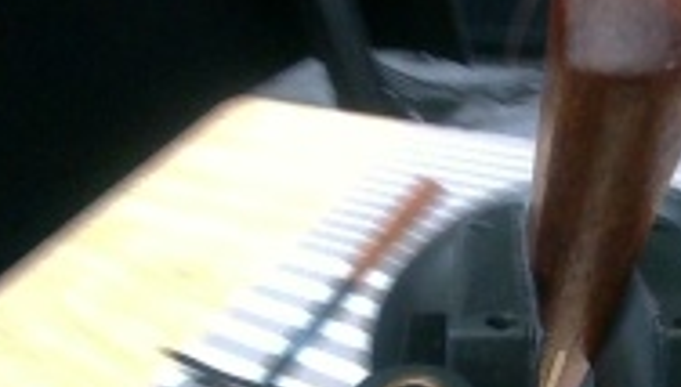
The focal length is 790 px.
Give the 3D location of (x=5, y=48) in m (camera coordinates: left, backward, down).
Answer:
(0.480, -1.274, -0.210)

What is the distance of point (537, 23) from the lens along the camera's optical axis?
169.4cm

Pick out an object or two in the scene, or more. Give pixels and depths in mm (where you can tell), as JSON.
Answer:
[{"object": "brown wooden handle", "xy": [613, 113]}, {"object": "worktop", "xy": [59, 349], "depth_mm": 549}]

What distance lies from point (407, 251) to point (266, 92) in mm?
1231

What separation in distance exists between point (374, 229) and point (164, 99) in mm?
1037

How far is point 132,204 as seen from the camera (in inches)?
26.39

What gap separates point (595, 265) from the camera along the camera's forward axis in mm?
79

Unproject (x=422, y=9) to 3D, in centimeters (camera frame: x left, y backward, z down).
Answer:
(-18.9, -178.2, -41.2)

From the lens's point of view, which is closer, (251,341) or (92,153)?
(251,341)

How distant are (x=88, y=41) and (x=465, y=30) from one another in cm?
79.1

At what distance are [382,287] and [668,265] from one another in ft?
1.33

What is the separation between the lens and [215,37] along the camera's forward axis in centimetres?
158.3

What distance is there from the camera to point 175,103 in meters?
1.52

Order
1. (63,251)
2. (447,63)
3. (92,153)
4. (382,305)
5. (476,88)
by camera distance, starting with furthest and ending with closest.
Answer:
(447,63) → (476,88) → (92,153) → (63,251) → (382,305)

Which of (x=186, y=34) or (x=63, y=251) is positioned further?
(x=186, y=34)

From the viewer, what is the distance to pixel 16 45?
1286mm

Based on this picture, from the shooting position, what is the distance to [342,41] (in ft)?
5.49

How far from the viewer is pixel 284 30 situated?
5.663ft
